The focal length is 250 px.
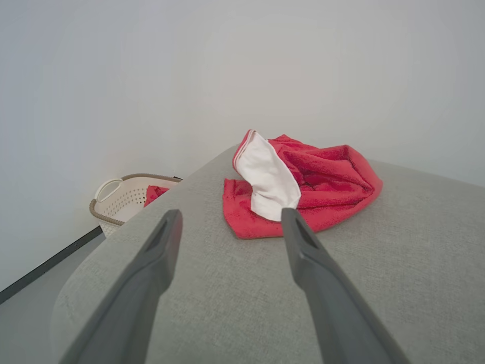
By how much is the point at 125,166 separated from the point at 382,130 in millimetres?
808

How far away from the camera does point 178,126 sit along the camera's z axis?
0.95 meters

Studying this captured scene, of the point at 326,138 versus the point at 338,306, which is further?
the point at 326,138

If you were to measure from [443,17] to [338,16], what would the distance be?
220 millimetres

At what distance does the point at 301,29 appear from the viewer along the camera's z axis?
0.65m

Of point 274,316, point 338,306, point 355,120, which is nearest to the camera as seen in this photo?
point 338,306

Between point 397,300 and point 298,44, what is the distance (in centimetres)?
64.6

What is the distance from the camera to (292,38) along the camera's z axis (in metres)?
0.67

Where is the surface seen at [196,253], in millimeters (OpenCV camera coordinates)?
(-52, 82, 277)

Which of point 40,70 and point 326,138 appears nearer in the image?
point 40,70

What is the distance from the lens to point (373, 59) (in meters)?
0.61

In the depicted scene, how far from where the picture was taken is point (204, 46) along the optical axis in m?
0.78

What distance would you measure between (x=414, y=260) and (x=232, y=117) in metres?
0.68

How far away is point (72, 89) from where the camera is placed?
62.4 cm

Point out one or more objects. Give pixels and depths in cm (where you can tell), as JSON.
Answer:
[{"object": "basket", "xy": [125, 199], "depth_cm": 88.9}, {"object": "garment", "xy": [312, 189]}]

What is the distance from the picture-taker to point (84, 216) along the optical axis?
769 millimetres

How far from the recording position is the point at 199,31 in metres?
0.77

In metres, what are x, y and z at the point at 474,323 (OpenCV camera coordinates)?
(0.209, 0.127, 0.210)
